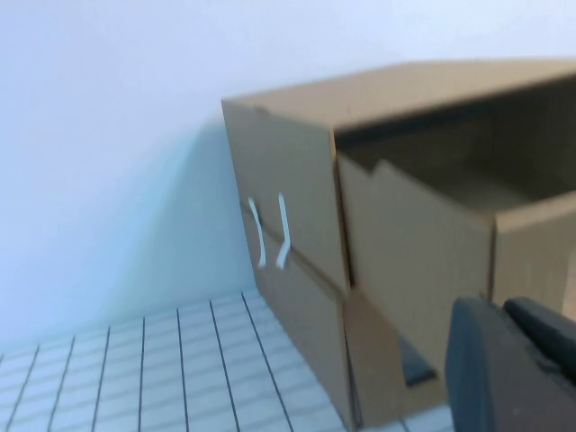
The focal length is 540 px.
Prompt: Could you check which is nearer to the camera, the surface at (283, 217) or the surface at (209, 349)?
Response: the surface at (283, 217)

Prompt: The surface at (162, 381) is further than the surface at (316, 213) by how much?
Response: 18.2 centimeters

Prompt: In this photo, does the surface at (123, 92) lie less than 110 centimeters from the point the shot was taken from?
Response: yep

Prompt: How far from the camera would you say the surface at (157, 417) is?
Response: 55.9 centimeters

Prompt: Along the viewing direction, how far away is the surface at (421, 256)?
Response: 31.3 centimeters

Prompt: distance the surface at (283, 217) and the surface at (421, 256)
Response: 23.1 centimeters

